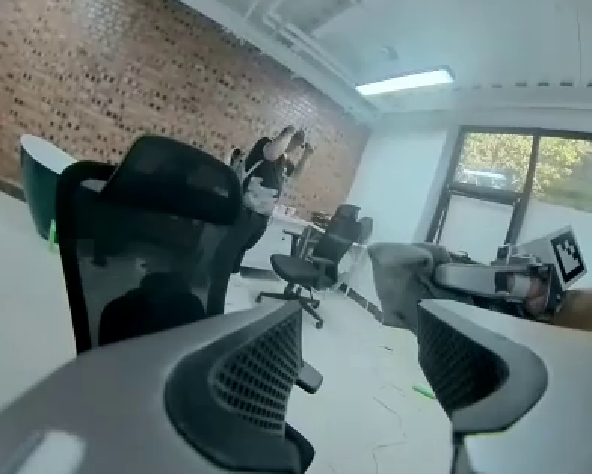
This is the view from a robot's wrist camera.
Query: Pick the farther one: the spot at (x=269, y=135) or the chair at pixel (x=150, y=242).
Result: the spot at (x=269, y=135)
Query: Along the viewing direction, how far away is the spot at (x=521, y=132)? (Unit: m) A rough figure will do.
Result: 1.5 metres
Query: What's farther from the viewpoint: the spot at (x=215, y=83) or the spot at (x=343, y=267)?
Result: the spot at (x=343, y=267)
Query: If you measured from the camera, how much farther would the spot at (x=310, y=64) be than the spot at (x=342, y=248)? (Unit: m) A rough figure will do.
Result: 0.3 metres
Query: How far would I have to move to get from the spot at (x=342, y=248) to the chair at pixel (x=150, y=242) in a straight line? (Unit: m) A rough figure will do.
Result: 1.7 metres
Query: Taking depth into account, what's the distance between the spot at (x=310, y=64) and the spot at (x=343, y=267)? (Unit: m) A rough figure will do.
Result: 2.7 metres
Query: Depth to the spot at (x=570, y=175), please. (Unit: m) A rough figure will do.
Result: 1.2 metres
